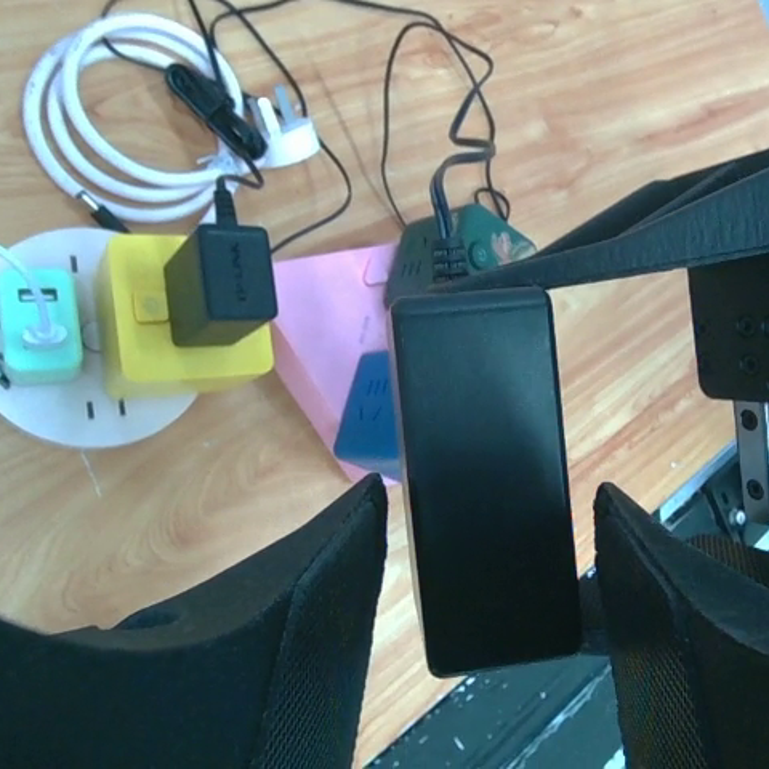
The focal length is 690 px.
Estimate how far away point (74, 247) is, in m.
0.31
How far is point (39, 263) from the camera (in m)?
0.30
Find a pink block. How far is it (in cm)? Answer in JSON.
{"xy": [329, 327], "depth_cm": 35.7}
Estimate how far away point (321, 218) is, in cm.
40.6
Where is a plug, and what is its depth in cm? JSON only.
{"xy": [220, 268], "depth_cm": 23.8}
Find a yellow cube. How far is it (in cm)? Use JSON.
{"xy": [154, 367], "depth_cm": 26.8}
